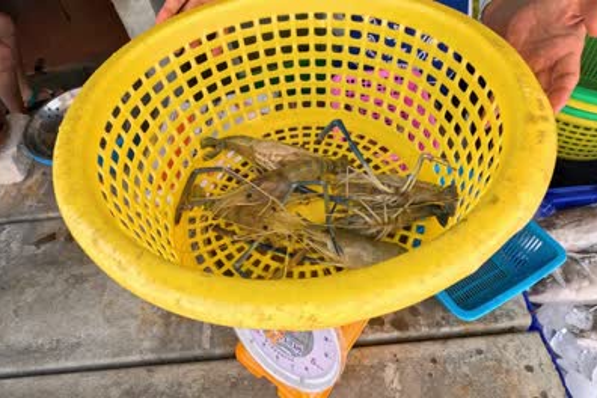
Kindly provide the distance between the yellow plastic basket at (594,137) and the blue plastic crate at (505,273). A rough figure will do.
0.4 metres
